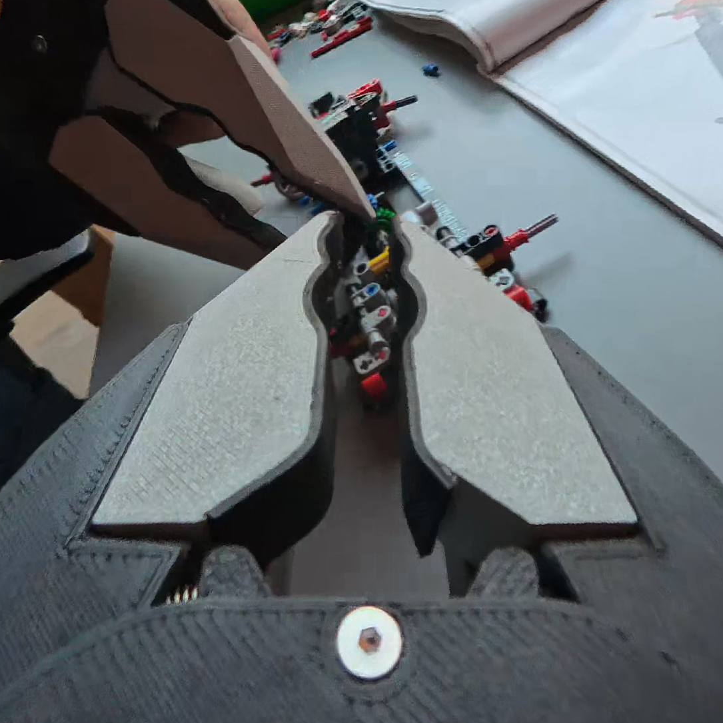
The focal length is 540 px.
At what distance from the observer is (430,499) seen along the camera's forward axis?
7.7 centimetres

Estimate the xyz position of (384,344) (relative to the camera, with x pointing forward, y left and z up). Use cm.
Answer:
(19.6, -0.9, 0.9)

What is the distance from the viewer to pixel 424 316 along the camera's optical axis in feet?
0.320

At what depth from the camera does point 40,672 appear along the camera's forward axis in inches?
2.13

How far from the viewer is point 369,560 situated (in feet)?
0.668

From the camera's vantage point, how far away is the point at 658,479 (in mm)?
73

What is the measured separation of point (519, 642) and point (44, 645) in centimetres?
4.6

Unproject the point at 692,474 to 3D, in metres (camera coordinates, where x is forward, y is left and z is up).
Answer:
(0.073, -0.043, -0.014)

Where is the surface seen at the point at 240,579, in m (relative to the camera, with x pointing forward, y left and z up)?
(0.062, 0.013, -0.022)

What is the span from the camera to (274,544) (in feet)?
0.253

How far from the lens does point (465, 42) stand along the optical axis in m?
0.314

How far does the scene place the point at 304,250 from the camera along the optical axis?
114 mm

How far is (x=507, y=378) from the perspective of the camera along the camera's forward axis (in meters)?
0.086
